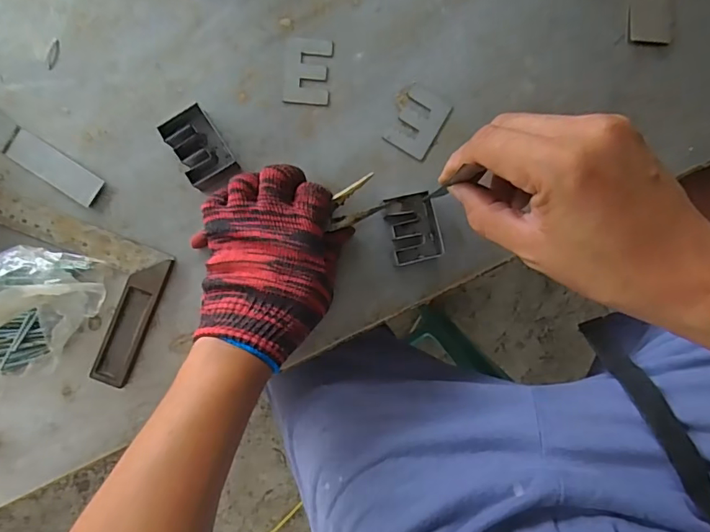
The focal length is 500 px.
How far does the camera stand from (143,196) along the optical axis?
407 millimetres

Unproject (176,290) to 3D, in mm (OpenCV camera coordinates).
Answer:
(-148, 20, 411)

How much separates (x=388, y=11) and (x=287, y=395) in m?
0.35

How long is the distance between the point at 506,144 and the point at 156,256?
11.50 inches

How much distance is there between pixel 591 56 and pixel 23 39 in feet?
1.54

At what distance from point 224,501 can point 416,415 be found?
3.048ft

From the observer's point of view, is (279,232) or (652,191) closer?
(652,191)

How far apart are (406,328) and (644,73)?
0.82 meters

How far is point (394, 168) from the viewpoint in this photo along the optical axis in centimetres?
41.7

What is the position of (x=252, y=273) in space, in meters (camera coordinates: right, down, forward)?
(-0.074, 0.005, 0.361)

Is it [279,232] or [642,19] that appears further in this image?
[642,19]

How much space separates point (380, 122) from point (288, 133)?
0.08 m

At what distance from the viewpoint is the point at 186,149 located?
1.275 feet

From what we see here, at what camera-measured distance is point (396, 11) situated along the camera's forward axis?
0.41 metres

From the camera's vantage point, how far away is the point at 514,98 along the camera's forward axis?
1.374ft

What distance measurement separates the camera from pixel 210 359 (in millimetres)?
340

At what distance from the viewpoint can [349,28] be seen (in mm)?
411

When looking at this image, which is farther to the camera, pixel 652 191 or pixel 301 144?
pixel 301 144

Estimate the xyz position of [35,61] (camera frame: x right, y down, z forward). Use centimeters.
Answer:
(-25.7, -16.5, 40.1)

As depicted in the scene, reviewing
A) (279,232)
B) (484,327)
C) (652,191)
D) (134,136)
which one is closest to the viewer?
(652,191)

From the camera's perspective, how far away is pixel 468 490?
371 millimetres

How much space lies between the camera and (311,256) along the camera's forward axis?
1.210ft

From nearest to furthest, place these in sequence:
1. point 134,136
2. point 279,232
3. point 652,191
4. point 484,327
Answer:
1. point 652,191
2. point 279,232
3. point 134,136
4. point 484,327
